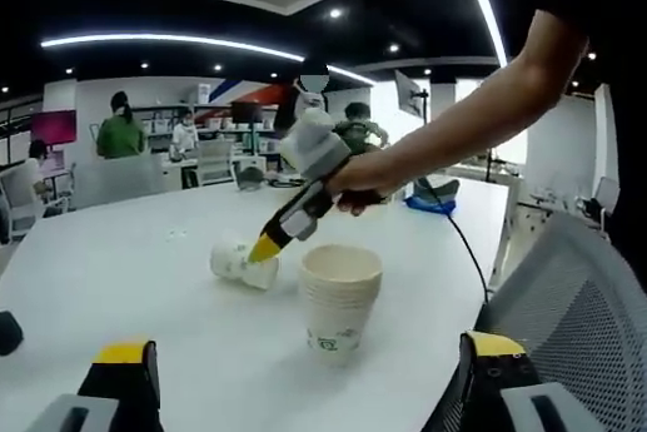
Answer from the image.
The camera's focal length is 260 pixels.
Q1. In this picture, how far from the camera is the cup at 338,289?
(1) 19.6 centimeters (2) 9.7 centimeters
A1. 1

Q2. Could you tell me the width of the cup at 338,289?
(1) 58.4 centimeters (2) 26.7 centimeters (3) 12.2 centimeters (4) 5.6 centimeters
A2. 4

